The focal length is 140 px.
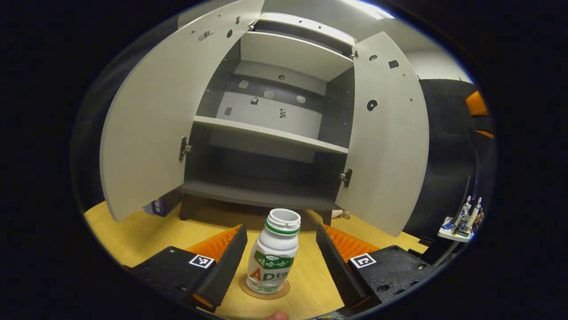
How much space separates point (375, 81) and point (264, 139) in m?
0.511

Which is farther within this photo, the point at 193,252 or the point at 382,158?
the point at 382,158

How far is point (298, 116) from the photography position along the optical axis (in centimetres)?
64.4

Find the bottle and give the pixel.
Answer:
[274,254]

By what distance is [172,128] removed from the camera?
21.0 centimetres

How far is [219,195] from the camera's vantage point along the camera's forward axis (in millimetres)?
345

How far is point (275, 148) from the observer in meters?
0.634

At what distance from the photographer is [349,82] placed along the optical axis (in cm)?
44.9

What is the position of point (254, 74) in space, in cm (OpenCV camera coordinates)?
(-13.9, -48.1, 55.4)

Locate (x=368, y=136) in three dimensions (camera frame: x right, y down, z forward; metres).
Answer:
(0.239, -0.081, 0.338)

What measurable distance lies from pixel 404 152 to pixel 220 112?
670mm

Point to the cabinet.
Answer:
(270, 129)

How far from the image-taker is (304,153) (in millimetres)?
672

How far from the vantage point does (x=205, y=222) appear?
1.186 ft

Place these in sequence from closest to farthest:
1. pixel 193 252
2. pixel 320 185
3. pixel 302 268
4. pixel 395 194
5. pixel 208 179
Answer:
pixel 193 252
pixel 395 194
pixel 302 268
pixel 208 179
pixel 320 185

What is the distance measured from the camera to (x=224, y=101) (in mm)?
547

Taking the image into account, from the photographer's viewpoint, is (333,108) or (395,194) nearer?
(395,194)

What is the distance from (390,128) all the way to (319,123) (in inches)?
17.23

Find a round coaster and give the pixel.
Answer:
[266, 296]

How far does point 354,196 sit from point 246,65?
0.779m
